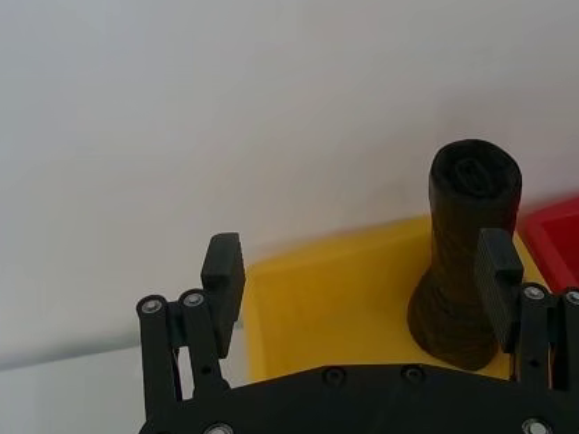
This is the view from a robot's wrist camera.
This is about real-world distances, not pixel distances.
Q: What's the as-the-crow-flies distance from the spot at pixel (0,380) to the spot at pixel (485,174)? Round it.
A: 37 cm.
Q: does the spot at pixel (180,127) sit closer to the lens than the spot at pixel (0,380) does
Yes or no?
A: Yes.
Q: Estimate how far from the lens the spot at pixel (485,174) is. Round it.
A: 26 cm.
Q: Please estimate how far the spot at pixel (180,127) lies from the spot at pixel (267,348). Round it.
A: 14 cm.
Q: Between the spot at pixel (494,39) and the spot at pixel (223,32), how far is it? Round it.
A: 14 cm.
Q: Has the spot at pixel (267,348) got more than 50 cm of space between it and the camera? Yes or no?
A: No.
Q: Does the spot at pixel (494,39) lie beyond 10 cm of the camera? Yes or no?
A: Yes.
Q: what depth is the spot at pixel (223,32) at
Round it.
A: 27 cm.
